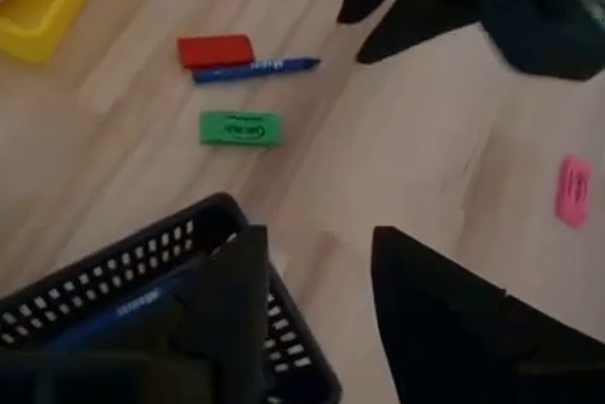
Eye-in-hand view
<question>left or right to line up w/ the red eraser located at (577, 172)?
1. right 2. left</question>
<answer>1.</answer>
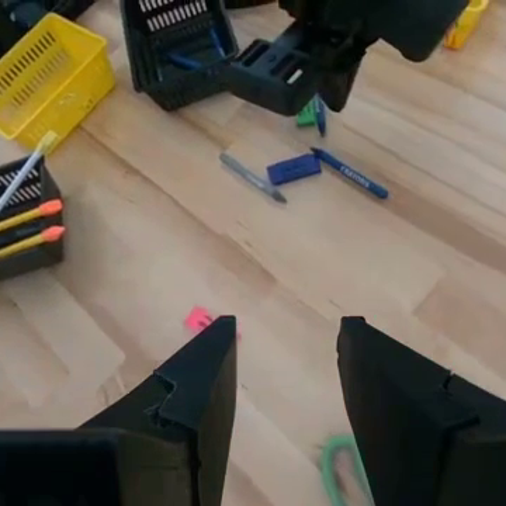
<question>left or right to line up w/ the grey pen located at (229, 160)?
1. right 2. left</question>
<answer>2.</answer>
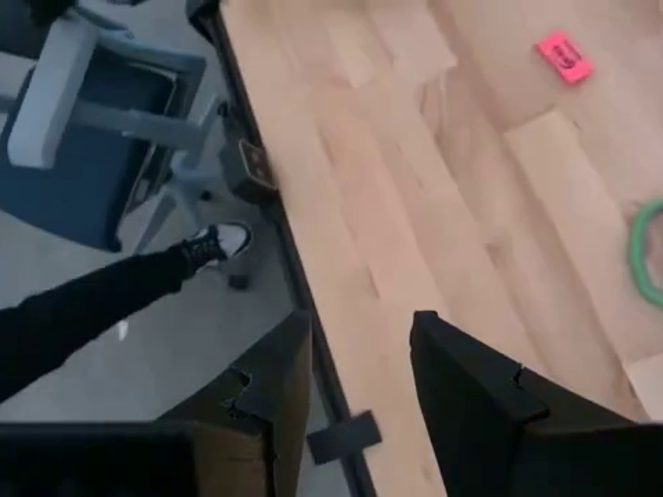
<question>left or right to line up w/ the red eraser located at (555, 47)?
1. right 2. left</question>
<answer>1.</answer>
